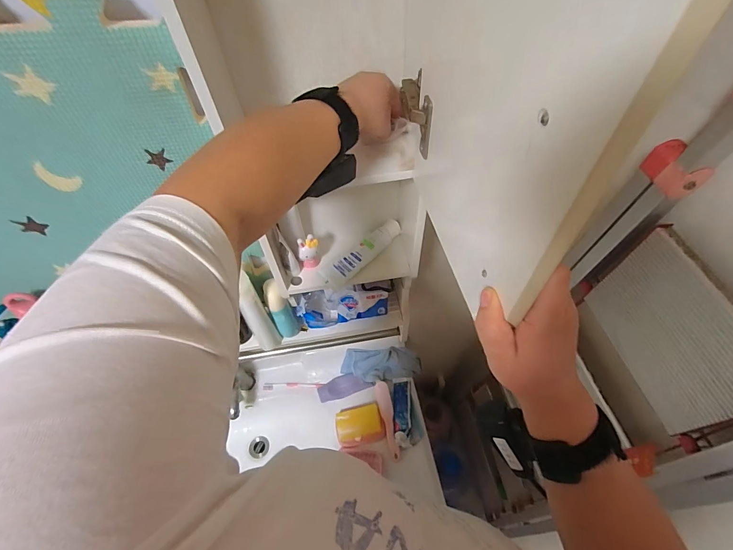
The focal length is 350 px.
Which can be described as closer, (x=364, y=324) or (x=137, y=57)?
(x=137, y=57)

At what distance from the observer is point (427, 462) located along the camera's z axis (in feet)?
2.83

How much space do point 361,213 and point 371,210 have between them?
18mm

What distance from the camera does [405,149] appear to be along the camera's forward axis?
0.45 metres

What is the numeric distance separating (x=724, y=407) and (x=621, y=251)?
224 millimetres

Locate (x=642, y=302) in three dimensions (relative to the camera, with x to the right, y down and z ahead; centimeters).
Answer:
(39.8, 4.0, 50.1)

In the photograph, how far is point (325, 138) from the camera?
0.30 meters

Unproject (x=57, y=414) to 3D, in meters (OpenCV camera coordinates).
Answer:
(-0.101, 0.045, 0.111)

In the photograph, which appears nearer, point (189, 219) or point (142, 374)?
point (142, 374)

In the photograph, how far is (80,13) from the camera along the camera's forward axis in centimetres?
30.5

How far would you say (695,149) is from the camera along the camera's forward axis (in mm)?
395

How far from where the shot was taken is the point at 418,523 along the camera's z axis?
255 millimetres

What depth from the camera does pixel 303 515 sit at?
0.19 meters

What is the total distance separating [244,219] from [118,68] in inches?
10.48

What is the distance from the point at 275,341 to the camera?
72.8cm

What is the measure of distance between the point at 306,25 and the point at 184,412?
0.42m

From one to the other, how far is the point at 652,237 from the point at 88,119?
71.2cm

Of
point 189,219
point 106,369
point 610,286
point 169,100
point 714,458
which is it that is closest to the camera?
point 106,369

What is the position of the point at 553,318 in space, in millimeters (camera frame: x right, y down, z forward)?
(131, 30, 242)

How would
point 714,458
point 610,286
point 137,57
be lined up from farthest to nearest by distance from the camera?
point 610,286 > point 714,458 > point 137,57

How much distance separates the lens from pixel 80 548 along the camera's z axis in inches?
3.85

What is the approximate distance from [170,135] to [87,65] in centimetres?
9.2

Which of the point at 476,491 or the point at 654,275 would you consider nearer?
the point at 654,275
